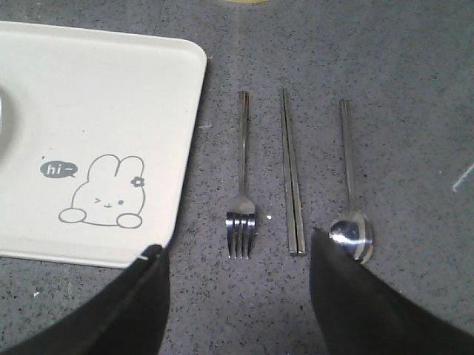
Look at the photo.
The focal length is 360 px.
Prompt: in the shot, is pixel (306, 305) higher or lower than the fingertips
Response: Pixel (306, 305) is lower in the shot.

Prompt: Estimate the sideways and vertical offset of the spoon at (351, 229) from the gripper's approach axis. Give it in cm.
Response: The gripper should go 9.4 cm to the right and 8.5 cm down.

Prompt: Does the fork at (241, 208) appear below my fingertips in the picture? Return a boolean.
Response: False.

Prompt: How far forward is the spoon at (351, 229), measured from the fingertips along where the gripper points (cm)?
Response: I'd say 17.3 cm.

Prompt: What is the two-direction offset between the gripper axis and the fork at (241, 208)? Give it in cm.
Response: The alignment correction needed for the fork at (241, 208) in the gripper's frame is 0.1 cm to the right and 7.0 cm down.

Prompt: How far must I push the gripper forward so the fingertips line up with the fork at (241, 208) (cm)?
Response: Estimated 18.0 cm.

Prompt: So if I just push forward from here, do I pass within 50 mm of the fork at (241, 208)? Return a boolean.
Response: false

